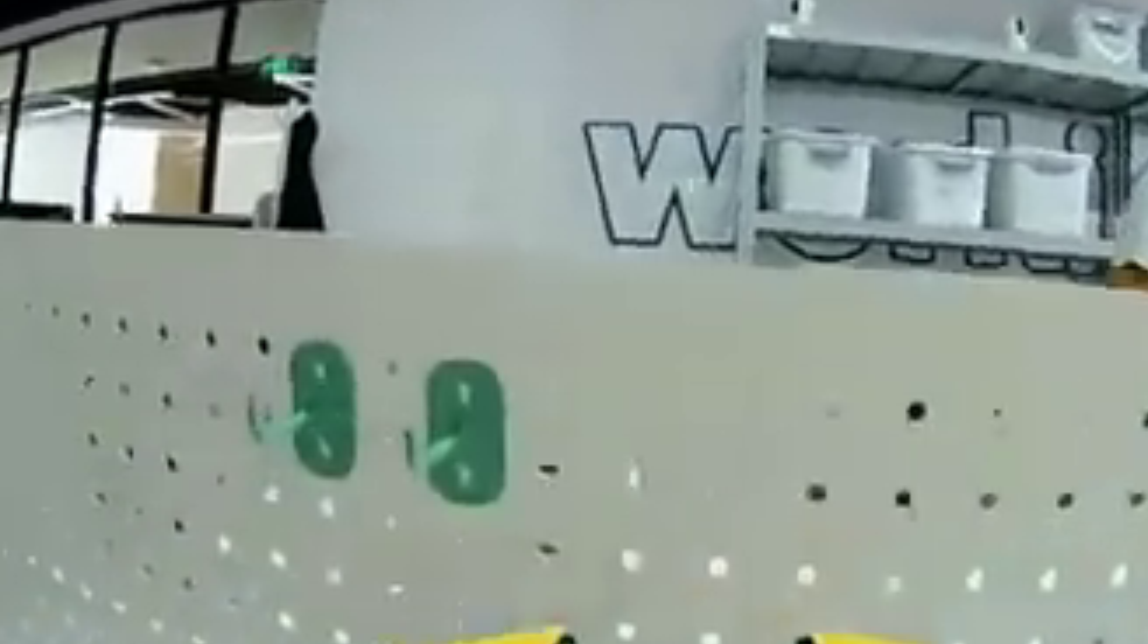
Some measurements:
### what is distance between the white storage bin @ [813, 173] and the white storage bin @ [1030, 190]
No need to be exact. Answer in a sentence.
The segment joining the white storage bin @ [813, 173] and the white storage bin @ [1030, 190] has a length of 27 inches.

